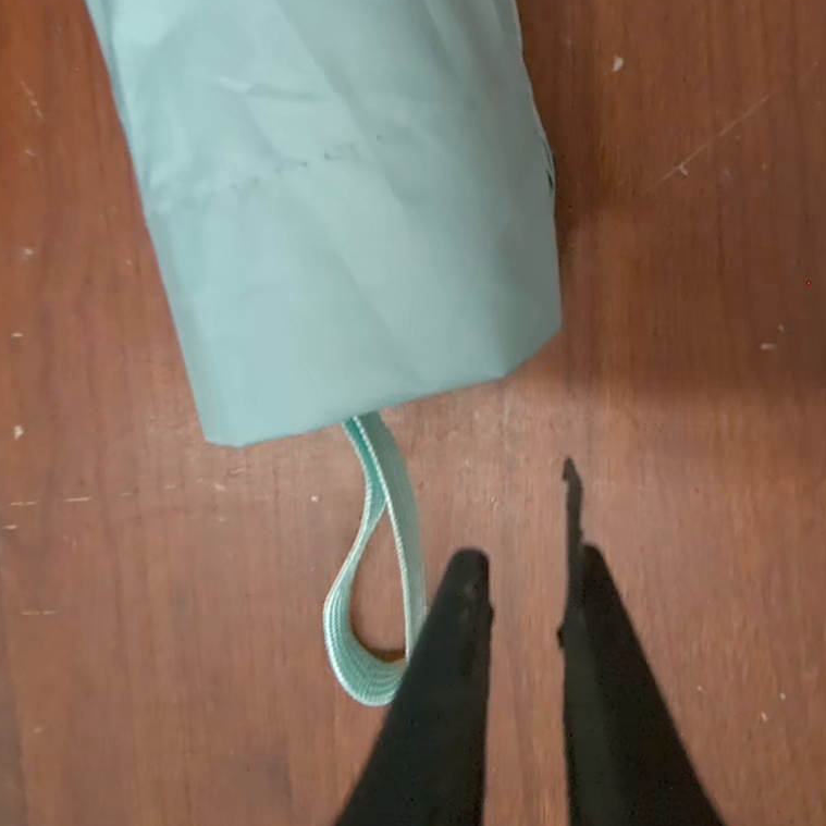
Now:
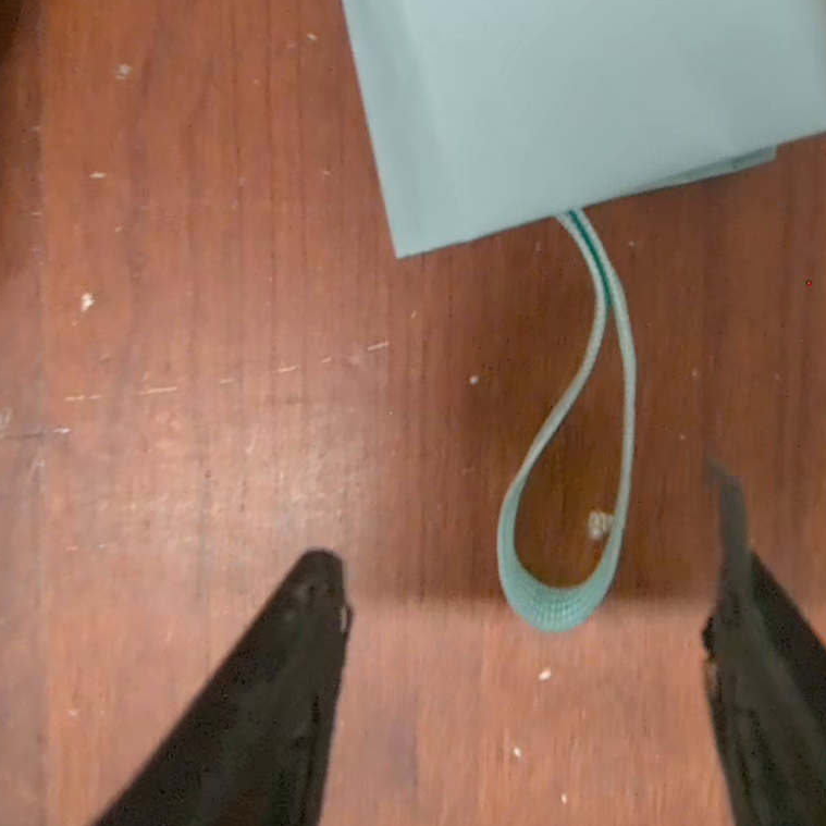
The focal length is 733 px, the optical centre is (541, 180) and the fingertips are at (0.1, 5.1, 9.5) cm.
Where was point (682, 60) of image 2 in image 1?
[375, 326]
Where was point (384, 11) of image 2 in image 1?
[170, 260]
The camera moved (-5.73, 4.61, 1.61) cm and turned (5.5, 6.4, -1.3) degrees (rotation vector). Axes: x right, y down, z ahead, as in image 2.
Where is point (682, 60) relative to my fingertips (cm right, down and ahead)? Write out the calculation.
In image 1: (375, 326)
Lens distortion: small
Corrected for the turn = (375, 326) rotated by (-5.5, -6.4, 1.3) degrees = (277, 402)
Parallax in x = 277 - 682 = -405 px
Pixels from centre = 277 - 541 = -264 px
Depth = (focal length × move right - pixels from centre × move ahead) / parallax = (733 × (-5.73) - (-264) × 1.61) / (-405) = (-4200.09 - (-425.04)) / (-405) = -3775.05 / (-405) = 9.3 cm
Right of the camera = (x - centre x) × depth / focal length = (682 - 541) × 9.3 / 733 = 1.8 cm
Down from the camera = (y - centre y) × depth / focal length = (60 - 180) × 9.3 / 733 = -1.5 cm
From the fingertips = (right, down, depth) - fingertips = (1.8, -1.5, 9.3) - (0.1, 5.1, 9.5) = (1.7, -6.6, -0.2) cm
Between the fingers? no
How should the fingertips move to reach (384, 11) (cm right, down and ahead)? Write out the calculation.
In image 1: (170, 260)
Lens distortion: small
Corrected for the turn = (170, 260) rotated by (-5.5, -6.4, 1.3) degrees = (51, 330)
Parallax in x = 51 - 384 = -333 px
Pixels from centre = 51 - 541 = -490 px
Depth = (focal length × move right - pixels from centre × move ahead) / parallax = (733 × (-5.73) - (-490) × 1.61) / (-333) = (-4200.09 - (-788.9)) / (-333) = -3411.19 / (-333) = 10.2 cm
Right of the camera ≈ -2.2 cm
Down from the camera ≈ -2.2 cm
From the fingertips = (right, down, depth) - fingertips = (-2.2, -2.2, 10.2) - (0.1, 5.1, 9.5) = (-2.3, -7.3, 0.7) cm
Between the fingers? no
